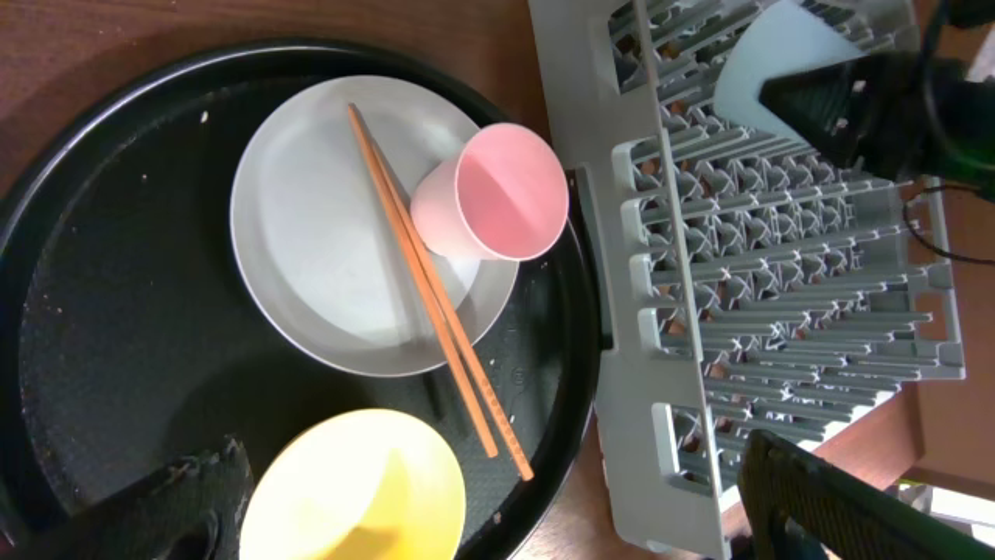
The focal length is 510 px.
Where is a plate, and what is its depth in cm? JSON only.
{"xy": [319, 257], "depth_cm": 30.8}
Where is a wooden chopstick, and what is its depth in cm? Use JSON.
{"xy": [367, 142], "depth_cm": 32.2}
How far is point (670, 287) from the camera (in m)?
0.363
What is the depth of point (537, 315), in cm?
39.3
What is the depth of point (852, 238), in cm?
58.6
